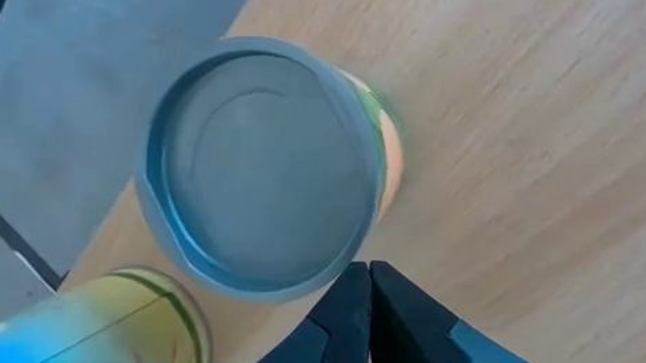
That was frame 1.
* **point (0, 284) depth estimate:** 1665 mm
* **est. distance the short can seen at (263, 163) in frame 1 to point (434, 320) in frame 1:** 59 mm
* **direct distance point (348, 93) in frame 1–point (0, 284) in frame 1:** 2024 mm
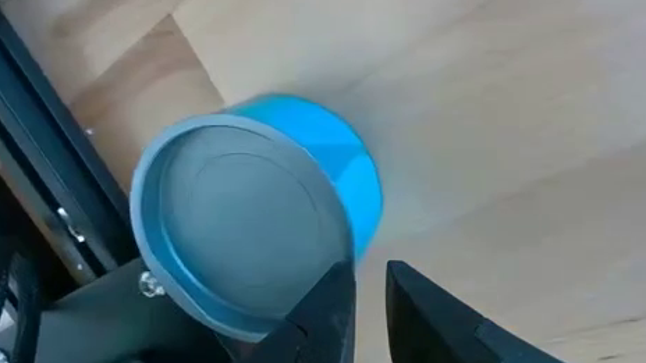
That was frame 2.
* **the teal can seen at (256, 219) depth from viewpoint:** 117 mm
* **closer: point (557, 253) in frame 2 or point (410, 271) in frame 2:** point (410, 271) in frame 2
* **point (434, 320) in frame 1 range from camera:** 72 mm
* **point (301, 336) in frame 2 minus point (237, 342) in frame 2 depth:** -87 mm
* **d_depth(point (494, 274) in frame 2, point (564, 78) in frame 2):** 23 mm
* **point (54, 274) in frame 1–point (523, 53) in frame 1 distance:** 1788 mm
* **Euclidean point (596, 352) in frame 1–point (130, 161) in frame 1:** 1436 mm
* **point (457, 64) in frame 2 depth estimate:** 124 mm
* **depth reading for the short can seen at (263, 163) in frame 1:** 113 mm
